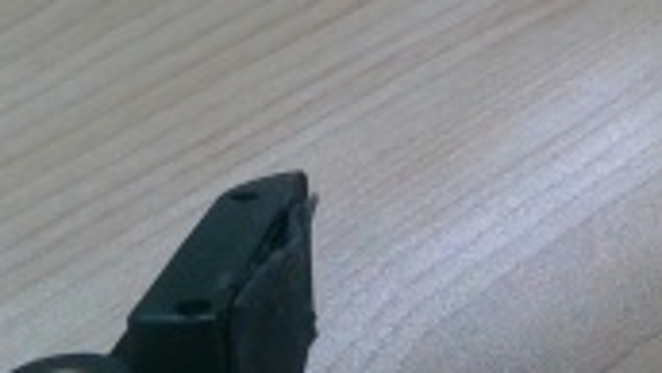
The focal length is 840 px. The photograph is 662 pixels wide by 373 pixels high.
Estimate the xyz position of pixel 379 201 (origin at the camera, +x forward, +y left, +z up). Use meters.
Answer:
(0.141, -0.009, -0.003)

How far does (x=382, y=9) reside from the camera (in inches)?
6.62

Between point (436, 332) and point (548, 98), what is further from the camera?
point (548, 98)

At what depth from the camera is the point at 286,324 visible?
3.50 inches

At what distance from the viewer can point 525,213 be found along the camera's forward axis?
5.39 inches

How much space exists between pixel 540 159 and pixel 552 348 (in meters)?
0.036

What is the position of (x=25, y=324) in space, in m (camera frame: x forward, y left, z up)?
(0.133, 0.045, -0.021)

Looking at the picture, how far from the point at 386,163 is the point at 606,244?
0.040m

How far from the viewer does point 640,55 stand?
15.6cm

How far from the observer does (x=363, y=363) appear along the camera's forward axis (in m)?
0.124

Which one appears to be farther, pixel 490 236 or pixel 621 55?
pixel 621 55

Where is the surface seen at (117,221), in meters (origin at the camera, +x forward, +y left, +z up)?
(0.143, 0.034, -0.006)

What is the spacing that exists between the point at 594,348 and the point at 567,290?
0.010 meters

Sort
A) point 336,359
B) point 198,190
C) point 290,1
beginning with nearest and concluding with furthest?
point 336,359
point 198,190
point 290,1

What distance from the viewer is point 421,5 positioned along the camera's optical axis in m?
0.168

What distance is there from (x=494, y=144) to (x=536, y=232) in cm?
2.0

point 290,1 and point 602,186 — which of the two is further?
point 290,1

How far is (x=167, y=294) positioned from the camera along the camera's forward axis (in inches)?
2.94

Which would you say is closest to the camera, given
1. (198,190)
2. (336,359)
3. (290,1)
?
(336,359)

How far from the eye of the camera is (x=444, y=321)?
12.7cm

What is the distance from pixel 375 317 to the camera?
5.05 inches

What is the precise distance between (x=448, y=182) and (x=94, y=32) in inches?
3.02
